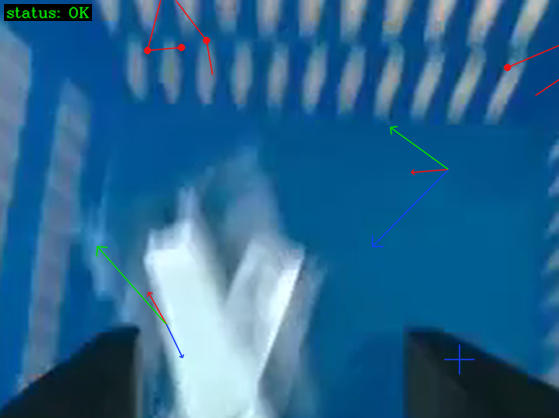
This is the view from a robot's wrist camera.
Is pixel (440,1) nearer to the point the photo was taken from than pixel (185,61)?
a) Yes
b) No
a)
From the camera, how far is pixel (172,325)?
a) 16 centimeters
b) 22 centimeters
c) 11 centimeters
a)
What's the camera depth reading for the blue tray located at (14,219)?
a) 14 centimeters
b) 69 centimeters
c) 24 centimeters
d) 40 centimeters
a)
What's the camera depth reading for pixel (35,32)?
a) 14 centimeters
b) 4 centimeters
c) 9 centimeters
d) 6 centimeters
a)
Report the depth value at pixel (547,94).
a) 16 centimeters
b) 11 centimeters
a)
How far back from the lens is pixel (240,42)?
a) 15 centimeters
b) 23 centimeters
a)
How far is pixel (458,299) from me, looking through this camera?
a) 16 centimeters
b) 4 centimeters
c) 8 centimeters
a)
